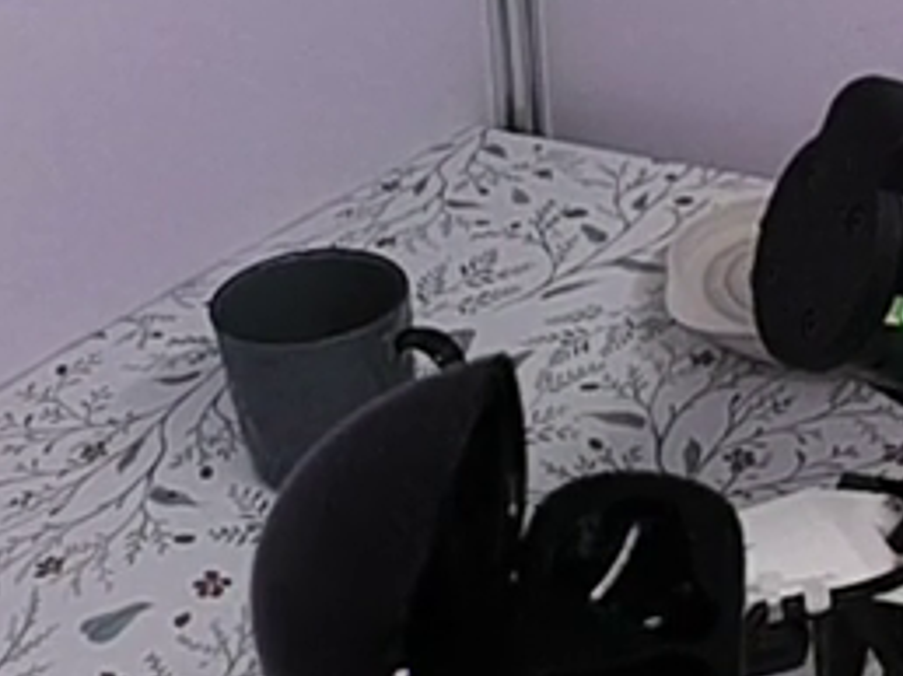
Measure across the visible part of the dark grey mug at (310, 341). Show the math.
True span ~ 9.4 cm
Edges: (232, 396), (405, 277)
Apparent span = sqrt((405 - 232)**2 + (396 - 277)**2) = 210 px
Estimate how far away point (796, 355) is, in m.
0.275
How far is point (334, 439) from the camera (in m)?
0.096
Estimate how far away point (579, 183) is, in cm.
84.3
